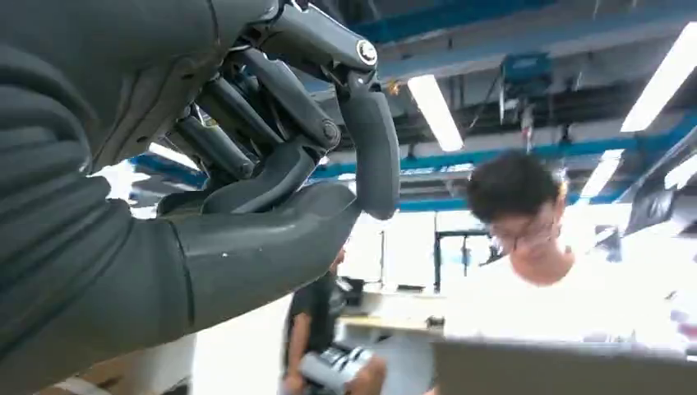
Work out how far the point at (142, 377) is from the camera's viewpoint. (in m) It's about 0.674 m away.
